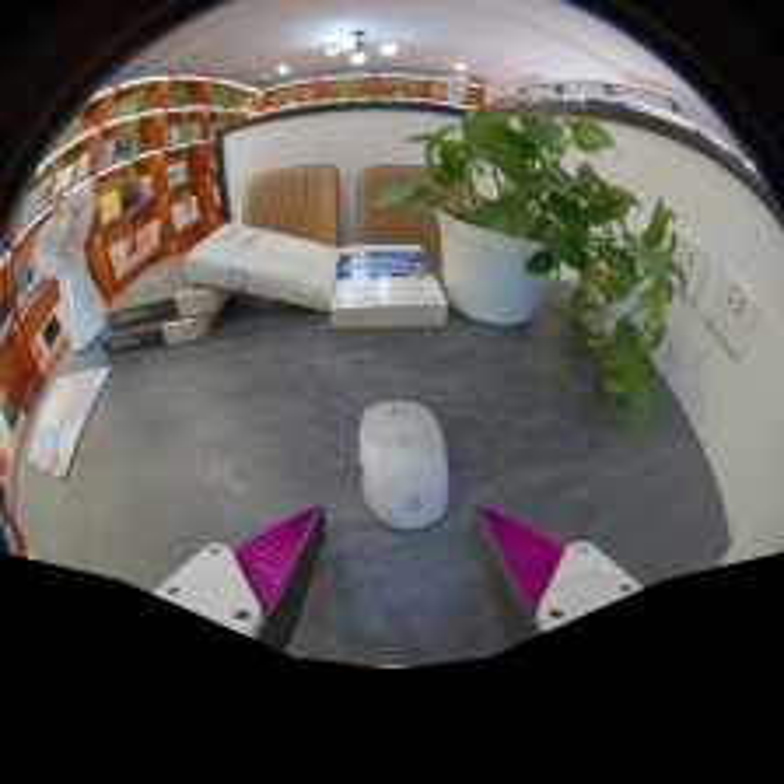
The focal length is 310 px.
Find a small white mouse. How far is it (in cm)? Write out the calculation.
Location: (400, 446)
Edge pixels: (362, 465), (446, 465)
Span in pixels = 446 - 362 = 84 px
Physical span ≈ 5.8 cm
Depth = focal length · physical span / span in pixels = 310 · 5.8 / 84 = 21.4 cm
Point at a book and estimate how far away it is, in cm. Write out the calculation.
Location: (372, 285)
Edge pixels: (337, 287), (439, 287)
Span in pixels = 439 - 337 = 102 px
Physical span ≈ 13.2 cm
Depth = focal length · physical span / span in pixels = 310 · 13.2 / 102 = 40.1 cm
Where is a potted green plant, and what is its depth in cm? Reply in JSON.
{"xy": [512, 218], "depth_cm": 21.6}
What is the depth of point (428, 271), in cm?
41.7
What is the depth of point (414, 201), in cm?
28.8
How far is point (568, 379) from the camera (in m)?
0.32
